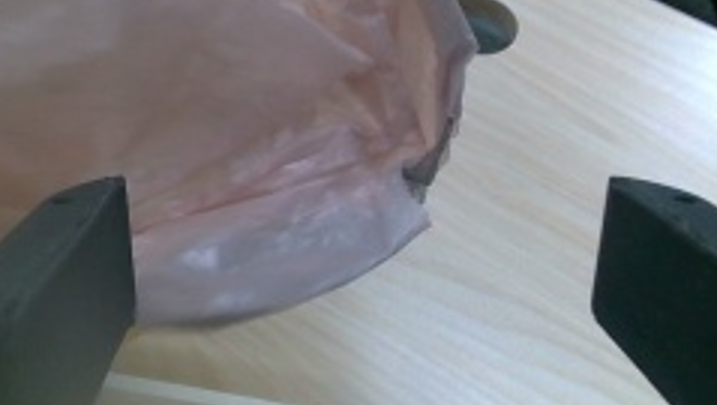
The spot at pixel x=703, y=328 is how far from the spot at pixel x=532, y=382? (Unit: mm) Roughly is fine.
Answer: 241
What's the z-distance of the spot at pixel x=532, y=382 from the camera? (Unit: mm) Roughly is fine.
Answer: 310
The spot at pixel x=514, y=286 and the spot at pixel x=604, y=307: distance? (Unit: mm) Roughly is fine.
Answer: 232
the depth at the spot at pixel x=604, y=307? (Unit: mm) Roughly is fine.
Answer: 104
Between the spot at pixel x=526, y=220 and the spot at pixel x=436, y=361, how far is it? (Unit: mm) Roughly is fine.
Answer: 91
